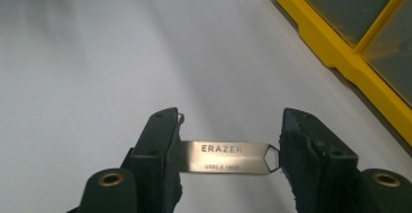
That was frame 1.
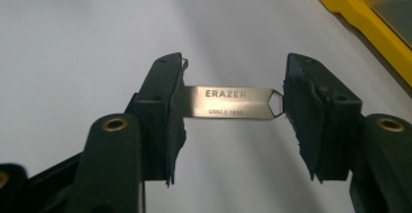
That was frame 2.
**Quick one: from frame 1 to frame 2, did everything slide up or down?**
Up

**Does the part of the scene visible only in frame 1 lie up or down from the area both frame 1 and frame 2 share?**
Up

